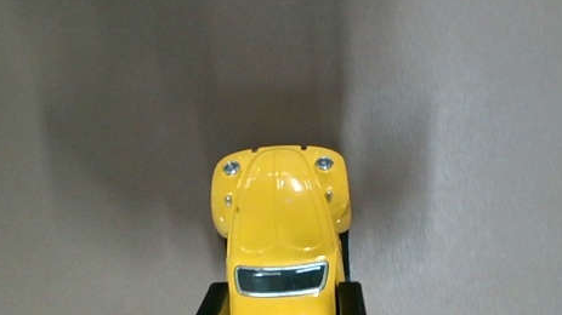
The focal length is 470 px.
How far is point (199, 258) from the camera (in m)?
0.177
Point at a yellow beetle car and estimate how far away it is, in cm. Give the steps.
Position in the image: (281, 291)
Endpoints: (227, 282), (338, 282)
Size in the image = 338 - 227 = 111 px
Physical size ≈ 3.3 cm
Depth = focal length × physical size / size in the image = 470 × 3.3 / 111 = 14.0 cm
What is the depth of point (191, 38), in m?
0.161
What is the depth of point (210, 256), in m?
0.177
